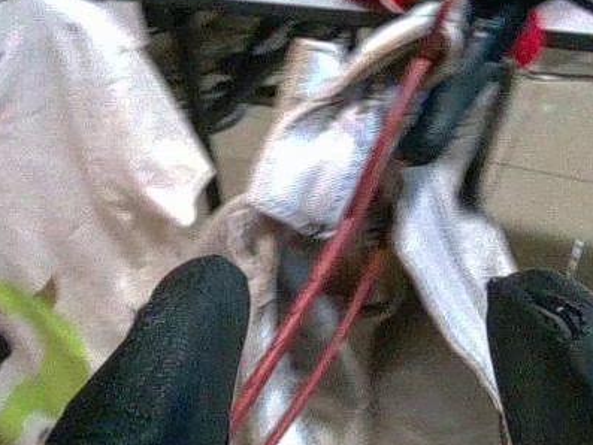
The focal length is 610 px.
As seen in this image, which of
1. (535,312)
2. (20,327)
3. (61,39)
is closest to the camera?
(535,312)

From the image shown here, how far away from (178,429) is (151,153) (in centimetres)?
63.3

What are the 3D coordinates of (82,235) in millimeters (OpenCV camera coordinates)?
(-256, 16, 733)

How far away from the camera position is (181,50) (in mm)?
862

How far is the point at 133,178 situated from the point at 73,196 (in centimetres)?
8.1

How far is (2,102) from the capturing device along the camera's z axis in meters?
0.60

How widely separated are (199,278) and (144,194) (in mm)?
612

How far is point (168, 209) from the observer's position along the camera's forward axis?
691 millimetres

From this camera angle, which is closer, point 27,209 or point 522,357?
point 522,357

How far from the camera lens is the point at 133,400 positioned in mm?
63

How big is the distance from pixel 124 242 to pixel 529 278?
731mm

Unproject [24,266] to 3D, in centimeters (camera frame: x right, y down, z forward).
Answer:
(-32.0, 5.3, 72.0)

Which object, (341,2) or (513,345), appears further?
(341,2)

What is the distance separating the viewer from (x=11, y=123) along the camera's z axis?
24.25 inches

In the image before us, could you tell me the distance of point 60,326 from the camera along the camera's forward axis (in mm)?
783

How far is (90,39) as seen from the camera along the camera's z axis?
1.952 feet

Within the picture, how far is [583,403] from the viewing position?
0.217ft

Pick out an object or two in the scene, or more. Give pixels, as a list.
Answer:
- red wire (318, 277)
